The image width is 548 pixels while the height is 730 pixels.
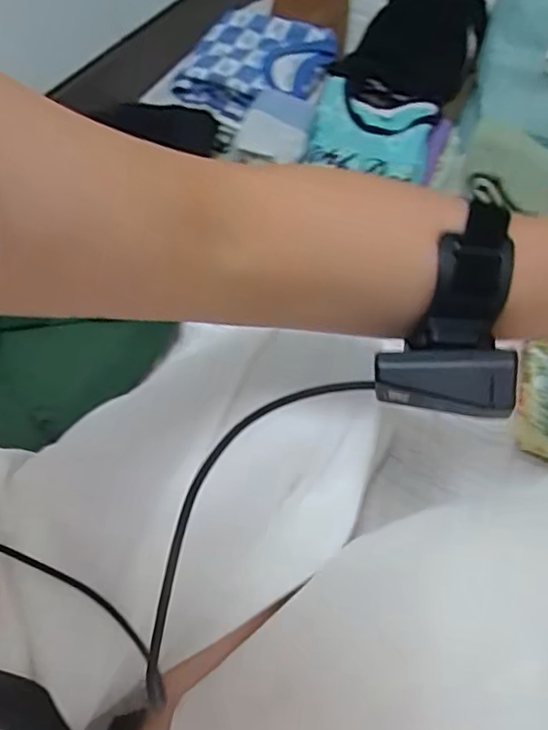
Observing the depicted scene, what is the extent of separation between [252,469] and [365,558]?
0.341 feet

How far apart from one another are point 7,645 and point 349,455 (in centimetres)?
25.8

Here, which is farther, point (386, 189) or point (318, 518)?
point (318, 518)

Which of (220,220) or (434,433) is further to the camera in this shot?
(434,433)

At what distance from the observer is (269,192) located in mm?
293

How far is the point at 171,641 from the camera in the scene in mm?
408

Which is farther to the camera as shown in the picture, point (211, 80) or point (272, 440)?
point (211, 80)

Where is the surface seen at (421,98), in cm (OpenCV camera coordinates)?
(18.6, -31.9, 79.1)

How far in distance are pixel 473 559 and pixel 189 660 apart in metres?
0.22

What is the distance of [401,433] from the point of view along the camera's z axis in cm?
56.5

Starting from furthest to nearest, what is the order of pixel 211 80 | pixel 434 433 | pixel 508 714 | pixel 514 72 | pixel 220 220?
pixel 211 80, pixel 514 72, pixel 434 433, pixel 508 714, pixel 220 220

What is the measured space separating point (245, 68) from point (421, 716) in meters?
0.78

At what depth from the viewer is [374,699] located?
0.36 metres

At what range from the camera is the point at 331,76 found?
856mm

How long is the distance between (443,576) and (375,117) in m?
0.61

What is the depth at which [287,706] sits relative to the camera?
1.232 feet

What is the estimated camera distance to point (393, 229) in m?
0.29

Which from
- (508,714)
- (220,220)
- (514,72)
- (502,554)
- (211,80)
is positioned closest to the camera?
(220,220)

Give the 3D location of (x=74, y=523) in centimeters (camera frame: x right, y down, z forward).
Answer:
(-13.6, 11.2, 40.3)

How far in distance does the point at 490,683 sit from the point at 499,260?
0.826 ft

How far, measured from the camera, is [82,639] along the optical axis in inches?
15.16

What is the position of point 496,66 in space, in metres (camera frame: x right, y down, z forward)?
(0.261, -0.336, 0.743)

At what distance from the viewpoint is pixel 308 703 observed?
37.2cm
